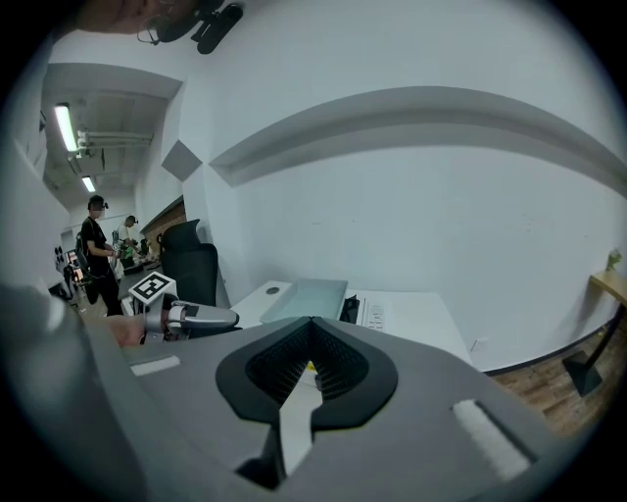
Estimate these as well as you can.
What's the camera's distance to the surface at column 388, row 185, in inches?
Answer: 20.9 in.
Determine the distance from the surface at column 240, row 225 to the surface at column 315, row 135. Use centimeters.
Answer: 68.6 cm.
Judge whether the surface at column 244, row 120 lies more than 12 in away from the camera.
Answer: Yep.
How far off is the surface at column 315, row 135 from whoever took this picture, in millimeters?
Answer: 591 mm.
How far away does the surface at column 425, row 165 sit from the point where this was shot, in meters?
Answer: 0.453 m.
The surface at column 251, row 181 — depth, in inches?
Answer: 31.1 in.
